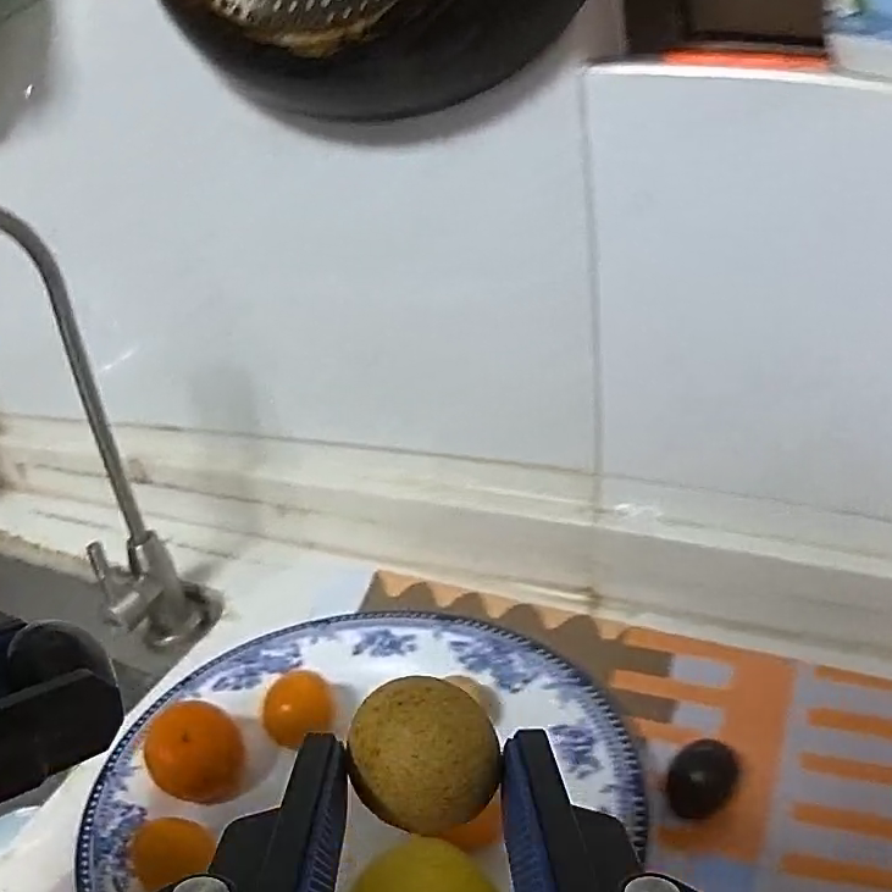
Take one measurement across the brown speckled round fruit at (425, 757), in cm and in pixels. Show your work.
Real size ≈ 2.7 cm
Endpoints: (413, 676), (437, 837)
Size in the image = √((437 - 413)² + (837 - 676)²) = 163 px
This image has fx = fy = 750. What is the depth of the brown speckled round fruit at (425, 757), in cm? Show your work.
Distance = focal length × real size / size in the image = 750 × 2.7 / 163 = 12.4 cm
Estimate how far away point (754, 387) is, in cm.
28.6
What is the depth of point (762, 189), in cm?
23.9
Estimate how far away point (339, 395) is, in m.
0.389
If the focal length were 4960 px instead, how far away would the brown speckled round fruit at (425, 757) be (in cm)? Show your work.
Distance = focal length × real size / size in the image = 4960 × 2.7 / 163 = 82.2 cm
